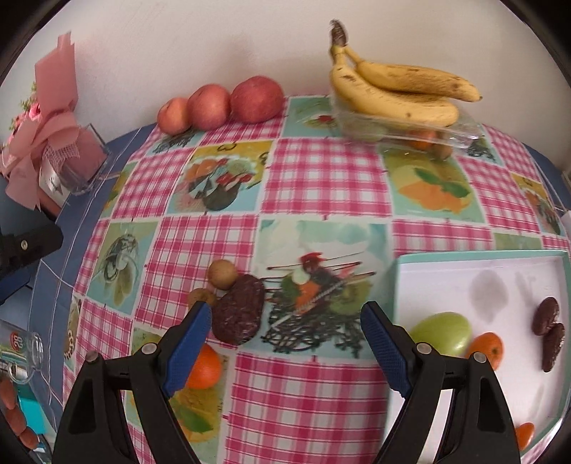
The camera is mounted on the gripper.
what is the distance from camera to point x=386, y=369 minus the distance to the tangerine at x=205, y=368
-55 mm.
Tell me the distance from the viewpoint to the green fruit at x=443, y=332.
104 mm.
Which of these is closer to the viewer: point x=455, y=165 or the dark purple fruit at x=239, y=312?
The dark purple fruit at x=239, y=312.
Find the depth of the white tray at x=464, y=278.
144 mm.
